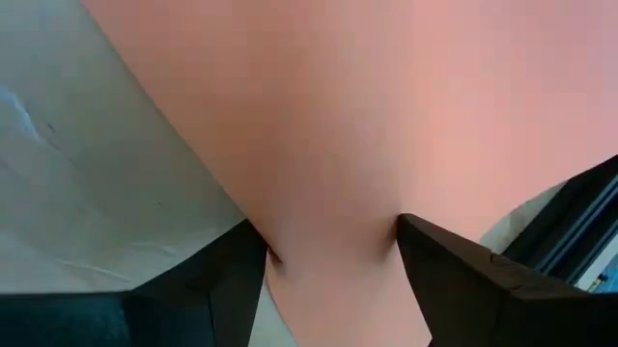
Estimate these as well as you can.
With respect to the gripper tips, the lateral displacement of the orange sheet located at (361,111) is 7 mm right.
Relative to where the jaws point in the wrist view, the orange sheet located at (361,111) is 39 mm up.
The axial distance from the jaws to the orange sheet located at (361,111) is 10 mm.
